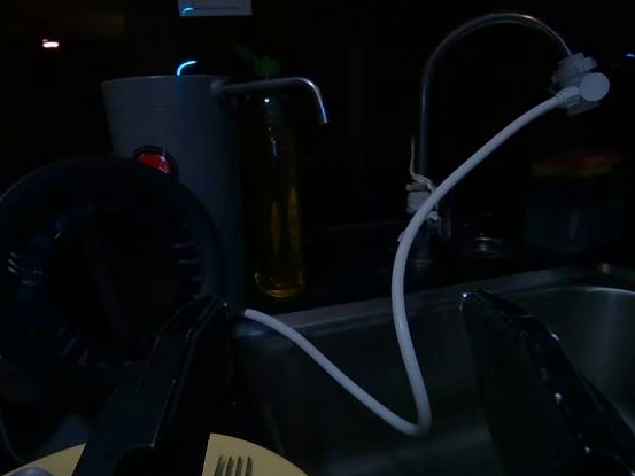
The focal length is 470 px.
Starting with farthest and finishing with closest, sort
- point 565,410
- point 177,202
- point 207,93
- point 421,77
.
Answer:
point 421,77 → point 207,93 → point 177,202 → point 565,410

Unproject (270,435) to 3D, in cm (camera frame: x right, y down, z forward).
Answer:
(-3.2, 13.3, 31.1)

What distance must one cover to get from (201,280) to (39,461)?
0.14 meters

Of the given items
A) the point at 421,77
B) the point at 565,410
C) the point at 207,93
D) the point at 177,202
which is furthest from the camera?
the point at 421,77

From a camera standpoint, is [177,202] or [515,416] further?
[177,202]

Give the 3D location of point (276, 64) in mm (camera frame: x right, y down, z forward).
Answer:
(-44, -182, 491)

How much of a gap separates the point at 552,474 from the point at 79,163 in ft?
0.95

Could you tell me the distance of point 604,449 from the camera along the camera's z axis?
64mm

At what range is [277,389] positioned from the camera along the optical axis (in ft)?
1.56

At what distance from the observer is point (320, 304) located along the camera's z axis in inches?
21.06

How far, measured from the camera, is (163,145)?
41.6 cm

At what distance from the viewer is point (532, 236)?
67.1 centimetres

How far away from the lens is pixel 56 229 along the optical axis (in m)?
0.28

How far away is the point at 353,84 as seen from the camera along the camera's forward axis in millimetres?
579

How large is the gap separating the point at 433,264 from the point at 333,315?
16.8 cm

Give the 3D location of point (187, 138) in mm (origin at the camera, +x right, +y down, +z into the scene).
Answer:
(-117, -90, 421)

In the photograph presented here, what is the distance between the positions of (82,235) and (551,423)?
0.924 ft

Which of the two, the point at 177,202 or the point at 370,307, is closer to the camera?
the point at 177,202

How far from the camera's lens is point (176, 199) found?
314mm

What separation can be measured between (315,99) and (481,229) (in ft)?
1.30

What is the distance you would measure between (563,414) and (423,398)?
1.082 ft

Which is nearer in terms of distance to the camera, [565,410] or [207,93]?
[565,410]

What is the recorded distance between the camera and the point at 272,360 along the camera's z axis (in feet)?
1.58
